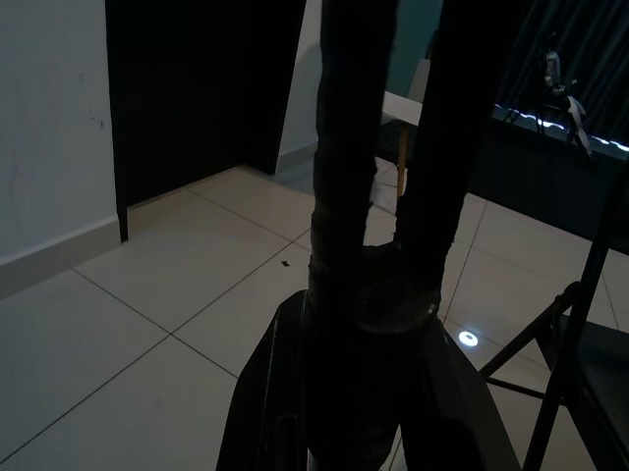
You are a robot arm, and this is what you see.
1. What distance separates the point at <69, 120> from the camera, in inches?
~33.5 in
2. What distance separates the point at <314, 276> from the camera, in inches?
~2.8 in
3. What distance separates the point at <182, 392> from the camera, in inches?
~32.1 in
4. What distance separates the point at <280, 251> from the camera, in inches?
~50.3 in
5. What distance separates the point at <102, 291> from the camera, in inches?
~38.0 in
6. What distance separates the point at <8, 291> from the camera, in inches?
~35.0 in
